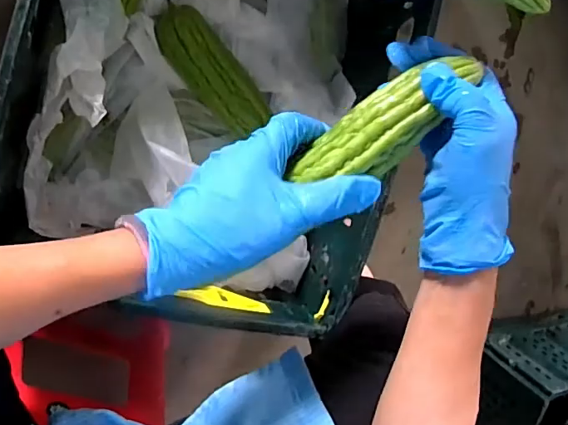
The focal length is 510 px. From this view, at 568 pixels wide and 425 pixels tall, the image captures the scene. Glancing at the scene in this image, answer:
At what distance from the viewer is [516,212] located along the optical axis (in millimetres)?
1012

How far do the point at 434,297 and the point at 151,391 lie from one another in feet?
1.558

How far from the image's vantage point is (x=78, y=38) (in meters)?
0.474

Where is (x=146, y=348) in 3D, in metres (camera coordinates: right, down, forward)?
(-0.186, 0.192, 0.677)

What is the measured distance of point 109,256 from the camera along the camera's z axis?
0.273 m

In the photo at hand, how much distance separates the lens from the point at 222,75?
1.939 ft

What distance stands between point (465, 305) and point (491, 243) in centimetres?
4.7

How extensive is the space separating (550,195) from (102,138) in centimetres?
92.9

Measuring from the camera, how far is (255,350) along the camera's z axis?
868mm

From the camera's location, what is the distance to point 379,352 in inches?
17.39

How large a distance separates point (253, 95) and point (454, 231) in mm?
364

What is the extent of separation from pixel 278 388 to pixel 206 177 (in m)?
0.228

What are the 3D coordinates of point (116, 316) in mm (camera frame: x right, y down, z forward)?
(-225, 146, 666)

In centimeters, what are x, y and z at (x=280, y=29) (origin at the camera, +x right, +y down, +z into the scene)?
(-0.2, -23.7, 63.9)

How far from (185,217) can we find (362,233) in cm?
28.1

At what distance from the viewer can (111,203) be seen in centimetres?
62.2

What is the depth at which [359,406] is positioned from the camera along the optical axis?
0.398 metres

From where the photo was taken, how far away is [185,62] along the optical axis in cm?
57.9
